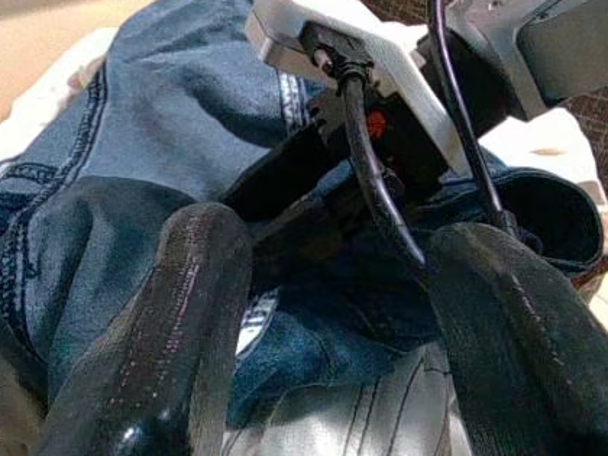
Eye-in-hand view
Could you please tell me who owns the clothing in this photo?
I'm sorry, but I can't tell who owns it from a photo.

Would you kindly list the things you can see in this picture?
I can see denim jeans, pale fabric, two dark gripper fingers, cables, and parts of a mechanical device.

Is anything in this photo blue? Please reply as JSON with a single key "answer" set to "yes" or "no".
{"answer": "yes"}

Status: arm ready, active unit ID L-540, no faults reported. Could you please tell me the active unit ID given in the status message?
The active unit ID is L-540.

Camera-wise, the jeans @ 152,119 or pixel 258,300, which is closer?
pixel 258,300

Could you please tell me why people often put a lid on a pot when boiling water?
A lid keeps heat in, so the water comes to a boil sooner.

